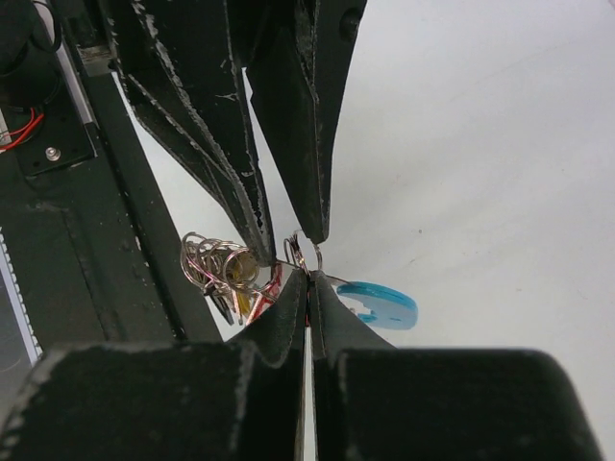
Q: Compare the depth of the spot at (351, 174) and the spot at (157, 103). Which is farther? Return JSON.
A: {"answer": "spot at (351, 174)"}
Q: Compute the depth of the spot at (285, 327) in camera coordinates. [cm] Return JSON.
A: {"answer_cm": 8.7}
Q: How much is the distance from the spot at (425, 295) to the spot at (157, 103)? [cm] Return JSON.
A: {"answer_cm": 36.2}
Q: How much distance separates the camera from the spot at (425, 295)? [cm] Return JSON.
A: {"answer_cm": 42.0}
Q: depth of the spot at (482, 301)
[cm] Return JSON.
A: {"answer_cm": 42.8}
